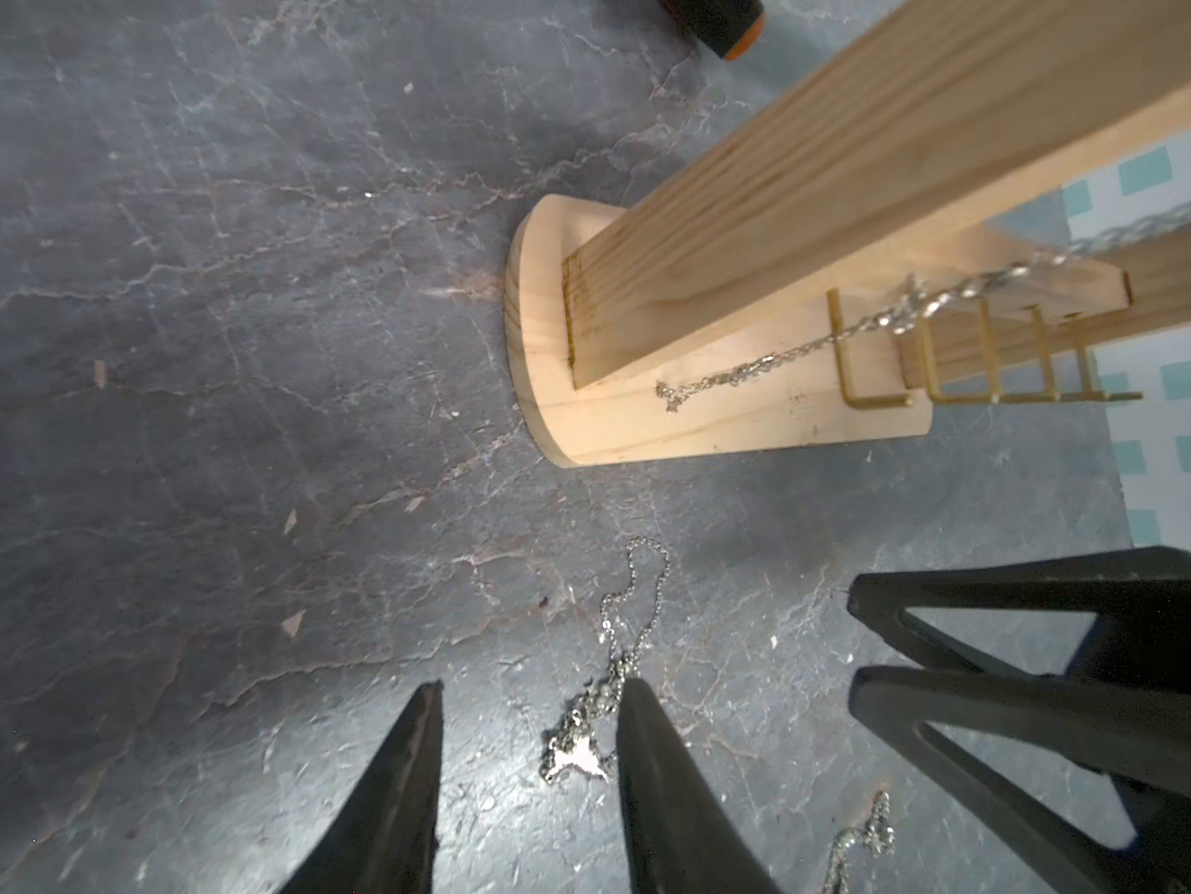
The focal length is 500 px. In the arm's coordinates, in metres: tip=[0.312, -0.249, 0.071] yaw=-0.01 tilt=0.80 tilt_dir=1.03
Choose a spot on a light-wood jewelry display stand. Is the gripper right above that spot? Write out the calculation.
Light-wood jewelry display stand: pixel (981, 100)
Where the gripper would land: (437, 656)
Error right in the picture ≈ 0.051 m
Error up in the picture ≈ 0.098 m
Picture right, in the arm's axes = (cos(yaw), sin(yaw)) = (cos(-0.01), sin(-0.01)) = (1.000, -0.010)
Picture up, in the arm's axes = (-sin(yaw), cos(yaw)) = (0.010, 1.000)
Move = error right · picture right + error up · picture up = 0.051 · (1.000, -0.010) + 0.098 · (0.010, 1.000) = (0.052, 0.097) m
Target = tip + move = (0.312, -0.249) + (0.052, 0.097) = (0.364, -0.152) m
Distance to move = √(0.052² + 0.097²) = 0.110 m
Lined up (within 0.02 m)? 0.110 ≥ 0.02, so no
